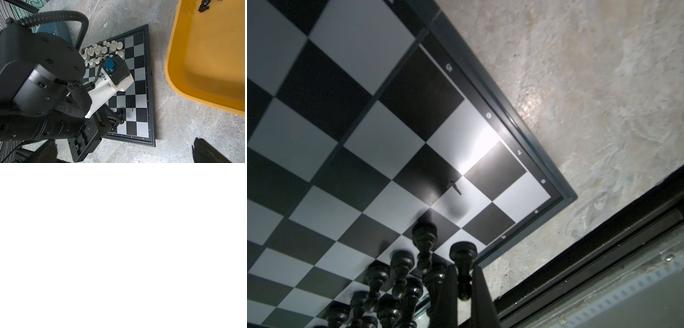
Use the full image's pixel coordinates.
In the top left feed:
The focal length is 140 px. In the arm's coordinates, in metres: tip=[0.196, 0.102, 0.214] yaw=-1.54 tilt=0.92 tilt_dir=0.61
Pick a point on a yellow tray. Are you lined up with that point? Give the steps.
Yellow tray: at (241, 63)
Where the gripper would land if lowered vertically: (188, 120)
Error right in the image ≈ 0.092 m
Error up in the image ≈ 0.087 m
Image right, in the arm's axes = (cos(yaw), sin(yaw)) = (cos(-1.54), sin(-1.54)) = (0.031, -1.000)
Image up, in the arm's axes = (-sin(yaw), cos(yaw)) = (1.000, 0.031)
Move = error right × image right + error up × image up = 0.092 × (0.031, -1.000) + 0.087 × (1.000, 0.031) = (0.090, -0.089) m
New position = tip + move = (0.196, 0.102) + (0.090, -0.089) = (0.286, 0.013) m
Distance to move = √(0.090² + (-0.089)²) = 0.127 m
Lined up (within 0.02 m)? 0.127 ≥ 0.02, so no
